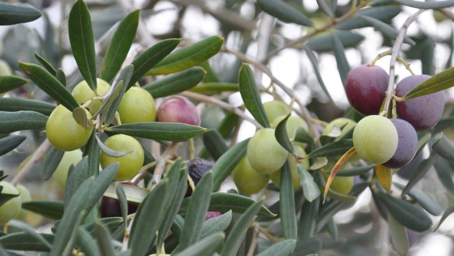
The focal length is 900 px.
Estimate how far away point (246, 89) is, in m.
0.376
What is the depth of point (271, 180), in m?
0.398
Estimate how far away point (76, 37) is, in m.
0.338
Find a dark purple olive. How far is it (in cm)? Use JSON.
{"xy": [197, 171], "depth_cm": 39.2}
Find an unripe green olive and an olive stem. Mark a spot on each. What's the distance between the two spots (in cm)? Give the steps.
Unripe green olive: pixel (375, 139), depth ≈ 31.6 cm
Olive stem: pixel (395, 59), depth ≈ 35.1 cm
Difference in the image plane ≈ 3.3 cm
Depth difference = 35.1 − 31.6 = 3.5 cm
Total distance = √(difference in the image plane² + depth difference²) = √(3.3² + 3.5²) = 4.8 cm
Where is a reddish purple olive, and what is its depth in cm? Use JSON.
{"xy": [367, 88], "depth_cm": 35.9}
